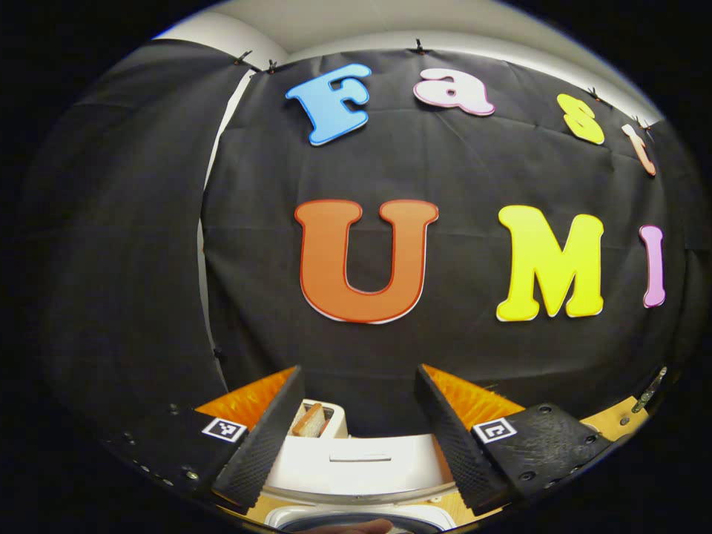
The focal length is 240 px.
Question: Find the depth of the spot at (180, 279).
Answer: 0.469 m.

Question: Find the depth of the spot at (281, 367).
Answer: 0.529 m.

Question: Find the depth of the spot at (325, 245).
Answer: 0.521 m.

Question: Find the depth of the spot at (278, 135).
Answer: 0.535 m.

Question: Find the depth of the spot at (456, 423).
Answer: 0.071 m.

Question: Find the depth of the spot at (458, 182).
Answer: 0.469 m.

